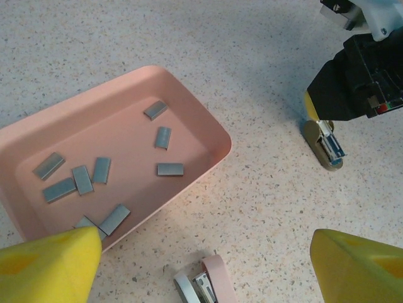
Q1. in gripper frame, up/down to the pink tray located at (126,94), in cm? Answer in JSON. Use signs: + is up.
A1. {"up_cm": 0.7}

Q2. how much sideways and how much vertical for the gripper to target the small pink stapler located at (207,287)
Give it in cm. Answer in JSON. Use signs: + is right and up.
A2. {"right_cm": 0.3, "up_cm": -10.8}

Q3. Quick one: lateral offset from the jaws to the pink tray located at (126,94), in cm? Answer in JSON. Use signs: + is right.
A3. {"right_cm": -8.5}

